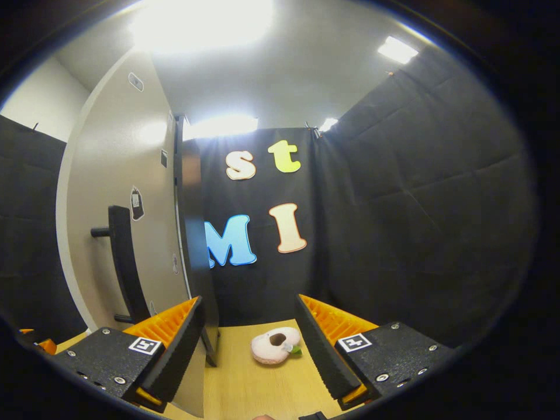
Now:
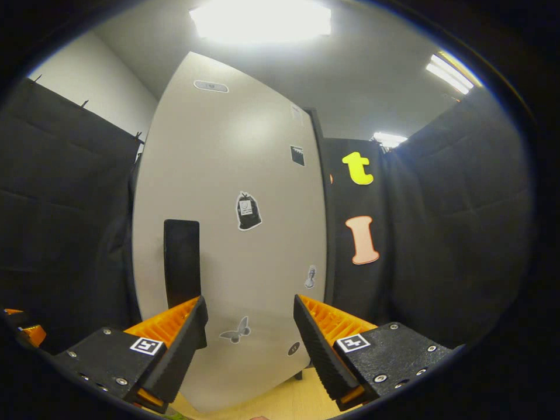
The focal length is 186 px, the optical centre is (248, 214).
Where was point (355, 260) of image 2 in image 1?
[280, 249]
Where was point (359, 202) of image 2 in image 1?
[285, 190]
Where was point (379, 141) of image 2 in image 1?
[313, 127]
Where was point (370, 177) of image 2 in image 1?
[297, 164]
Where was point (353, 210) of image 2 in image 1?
[277, 199]
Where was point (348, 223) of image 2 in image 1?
[271, 212]
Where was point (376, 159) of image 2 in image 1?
[306, 145]
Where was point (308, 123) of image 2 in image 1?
[174, 128]
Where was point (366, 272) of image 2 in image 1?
[294, 261]
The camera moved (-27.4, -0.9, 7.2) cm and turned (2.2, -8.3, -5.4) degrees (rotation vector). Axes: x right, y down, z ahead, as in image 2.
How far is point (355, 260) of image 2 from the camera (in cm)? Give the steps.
Same point in image 1: (280, 249)
Lens distortion: too large to triangulate
Depth by eye ≈ 80.4 cm
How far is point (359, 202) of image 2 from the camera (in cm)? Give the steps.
Same point in image 1: (285, 190)
Lens distortion: too large to triangulate
Depth by eye ≈ 90.6 cm
